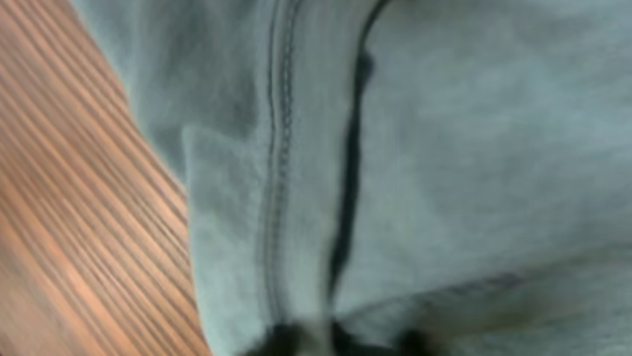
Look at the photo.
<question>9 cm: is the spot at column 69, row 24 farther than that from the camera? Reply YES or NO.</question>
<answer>YES</answer>
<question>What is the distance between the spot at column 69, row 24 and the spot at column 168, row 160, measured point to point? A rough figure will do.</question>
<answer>7 cm</answer>
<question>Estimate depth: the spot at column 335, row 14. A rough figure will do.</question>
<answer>12 cm</answer>
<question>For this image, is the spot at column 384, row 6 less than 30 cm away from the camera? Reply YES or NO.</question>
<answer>YES</answer>
